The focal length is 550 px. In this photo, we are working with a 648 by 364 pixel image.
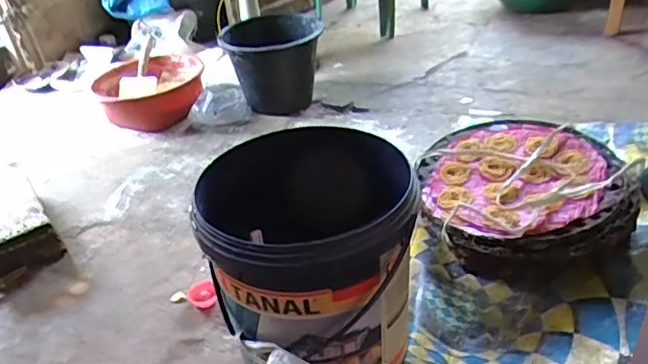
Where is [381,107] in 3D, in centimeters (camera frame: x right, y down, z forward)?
(17.4, -22.7, 167.2)

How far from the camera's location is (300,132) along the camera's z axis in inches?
34.22

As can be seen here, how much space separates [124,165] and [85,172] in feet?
0.34

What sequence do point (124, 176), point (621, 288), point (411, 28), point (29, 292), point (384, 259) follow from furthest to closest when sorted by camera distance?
point (411, 28)
point (124, 176)
point (29, 292)
point (621, 288)
point (384, 259)

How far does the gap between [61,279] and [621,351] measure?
1.10m

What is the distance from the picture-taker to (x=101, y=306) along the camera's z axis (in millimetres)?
1108

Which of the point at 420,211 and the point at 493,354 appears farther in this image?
the point at 420,211

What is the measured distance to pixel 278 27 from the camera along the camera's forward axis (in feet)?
5.67

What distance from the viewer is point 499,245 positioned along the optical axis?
3.325 ft

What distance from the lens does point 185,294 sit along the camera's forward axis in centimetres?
111.0

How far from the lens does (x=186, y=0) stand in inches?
88.32

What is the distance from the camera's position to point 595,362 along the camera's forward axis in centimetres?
88.5

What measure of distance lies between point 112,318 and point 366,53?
4.310 feet

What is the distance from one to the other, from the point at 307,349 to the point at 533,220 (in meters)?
0.53

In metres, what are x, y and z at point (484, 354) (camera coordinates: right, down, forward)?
(0.270, 0.290, 0.922)

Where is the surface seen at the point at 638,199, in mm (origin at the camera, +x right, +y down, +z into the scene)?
(612, 33, 1066)

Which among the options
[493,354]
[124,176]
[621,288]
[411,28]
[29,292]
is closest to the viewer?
[493,354]

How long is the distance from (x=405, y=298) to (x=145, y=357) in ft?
1.67

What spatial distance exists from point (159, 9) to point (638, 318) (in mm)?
1899

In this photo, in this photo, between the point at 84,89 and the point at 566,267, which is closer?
the point at 566,267

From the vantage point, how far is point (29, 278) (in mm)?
1202

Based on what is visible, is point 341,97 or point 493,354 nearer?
point 493,354

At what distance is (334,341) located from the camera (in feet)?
2.40
